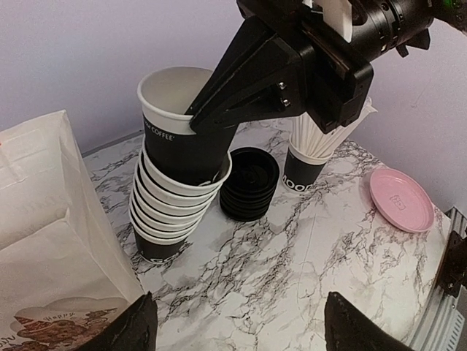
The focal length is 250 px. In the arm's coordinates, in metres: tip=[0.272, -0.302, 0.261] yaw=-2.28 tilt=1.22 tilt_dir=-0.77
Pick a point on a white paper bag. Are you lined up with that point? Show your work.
White paper bag: at (68, 281)
Spot straight below the gripper: below the image
Offset right in the image ≈ -0.095 m
Offset up in the image ≈ 0.009 m
Image right, in the arm's axes = (cos(yaw), sin(yaw)) = (cos(-2.28), sin(-2.28)) = (-0.651, -0.759)
Image up, in the arm's axes = (-sin(yaw), cos(yaw)) = (0.759, -0.651)
Move = offset right × image right + offset up × image up = -0.095 × (-0.651, -0.759) + 0.009 × (0.759, -0.651) = (0.069, 0.066) m
Target = tip + move = (0.272, -0.302) + (0.069, 0.066) = (0.341, -0.236) m
Length of the move = √(0.069² + 0.066²) = 0.095 m
Lined up (within 0.02 m)? 0.095 ≥ 0.02, so no
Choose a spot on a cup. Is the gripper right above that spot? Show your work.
Cup: at (188, 156)
Spot straight below the gripper: below the image
Offset right in the image ≈ -0.035 m
Offset up in the image ≈ 0.112 m
Image right, in the arm's axes = (cos(yaw), sin(yaw)) = (cos(-2.28), sin(-2.28)) = (-0.651, -0.759)
Image up, in the arm's axes = (-sin(yaw), cos(yaw)) = (0.759, -0.651)
Move = offset right × image right + offset up × image up = -0.035 × (-0.651, -0.759) + 0.112 × (0.759, -0.651) = (0.108, -0.046) m
Target = tip + move = (0.272, -0.302) + (0.108, -0.046) = (0.380, -0.348) m
Length of the move = √(0.108² + (-0.046)²) = 0.117 m
Lined up (within 0.02 m)? 0.117 ≥ 0.02, so no
